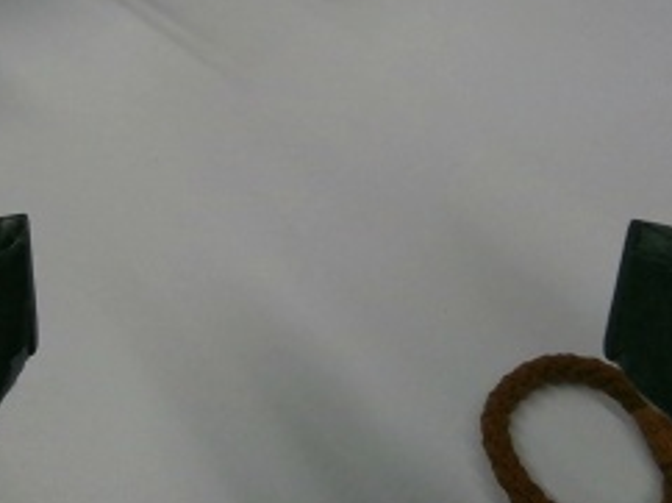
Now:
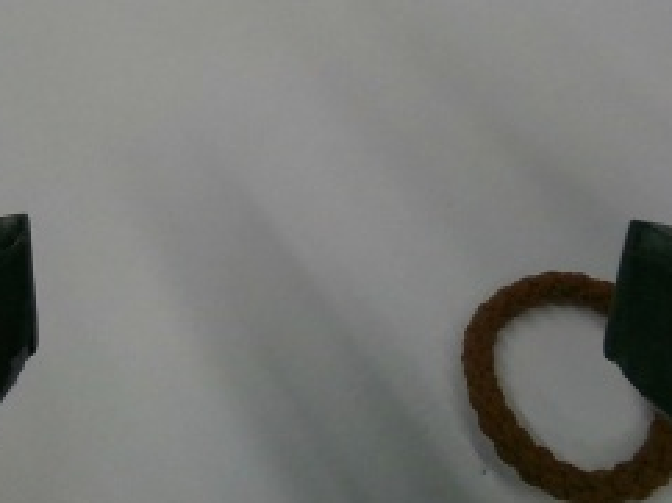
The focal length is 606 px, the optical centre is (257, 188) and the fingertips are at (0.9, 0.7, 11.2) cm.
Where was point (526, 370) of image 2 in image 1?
[543, 449]
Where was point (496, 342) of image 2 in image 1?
[510, 424]
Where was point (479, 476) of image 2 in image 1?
out of view
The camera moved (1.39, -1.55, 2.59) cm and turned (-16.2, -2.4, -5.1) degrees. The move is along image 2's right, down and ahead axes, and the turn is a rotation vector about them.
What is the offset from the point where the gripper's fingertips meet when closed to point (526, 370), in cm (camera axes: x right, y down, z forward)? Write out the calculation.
Match in image 1: (543, 449)
Lens distortion: small
Corrected for the turn = (543, 449) rotated by (16.2, 2.4, 5.1) degrees = (534, 290)
Disparity in y = 290 − 370 = -80 px
Pixels from centre = 290 − 188 = 102 px
Depth = (focal length × move down − pixels from centre × move ahead) / disparity = (606 × (-1.55) − 102 × 2.59) / (-80) = (-939.3 − 264.18) / (-80) = -1203.48 / (-80) = 15.0 cm
Right of the camera = (x − centre x) × depth / focal length = (526 − 257) × 15.0 / 606 = 6.7 cm
Down from the camera = (y − centre y) × depth / focal length = (370 − 188) × 15.0 / 606 = 4.5 cm
Offset = (right, down, depth) − fingertips = (6.7, 4.5, 15.0) − (0.9, 0.7, 11.2) = (5.8, 3.8, 3.8) cm
Between the fingers? no
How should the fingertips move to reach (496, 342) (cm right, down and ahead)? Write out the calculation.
Match in image 1: (510, 424)
Lens distortion: small
Corrected for the turn = (510, 424) rotated by (16.2, 2.4, 5.1) degrees = (508, 265)
Disparity in y = 265 − 342 = -77 px
Pixels from centre = 265 − 188 = 77 px
Depth = (focal length × move down − pixels from centre × move ahead) / disparity = (606 × (-1.55) − 77 × 2.59) / (-77) = (-939.3 − 199.43) / (-77) = -1138.73 / (-77) = 14.8 cm
Right of the camera = (x − centre x) × depth / focal length = (496 − 257) × 14.8 / 606 = 5.8 cm
Down from the camera = (y − centre y) × depth / focal length = (342 − 188) × 14.8 / 606 = 3.8 cm
Offset = (right, down, depth) − fingertips = (5.8, 3.8, 14.8) − (0.9, 0.7, 11.2) = (4.9, 3.1, 3.6) cm
Between the fingers? no
